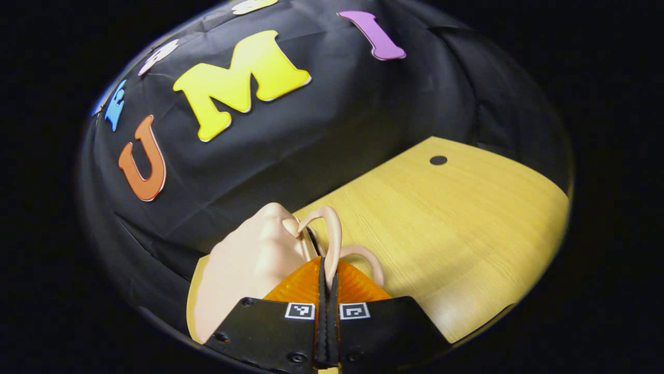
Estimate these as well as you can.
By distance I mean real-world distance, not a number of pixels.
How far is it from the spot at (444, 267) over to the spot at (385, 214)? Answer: 18.0 centimetres.
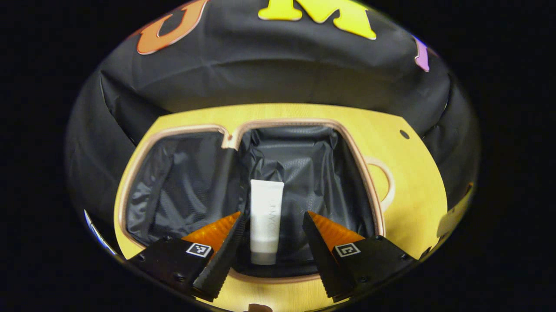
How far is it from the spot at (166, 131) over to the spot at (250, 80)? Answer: 26.4 centimetres.
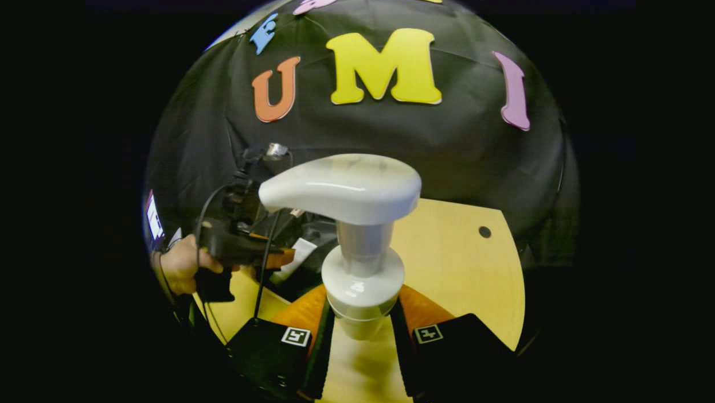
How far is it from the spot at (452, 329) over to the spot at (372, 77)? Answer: 67.5 centimetres.
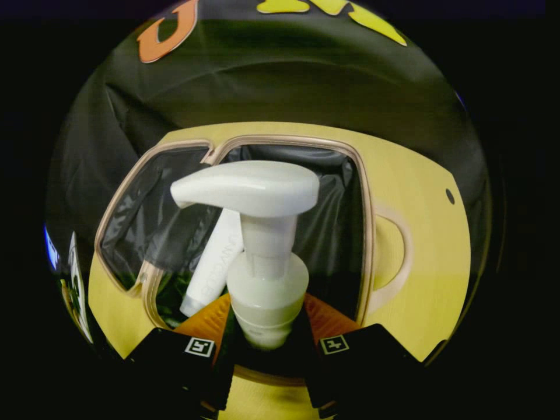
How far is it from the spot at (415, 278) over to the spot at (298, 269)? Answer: 25.3 centimetres.
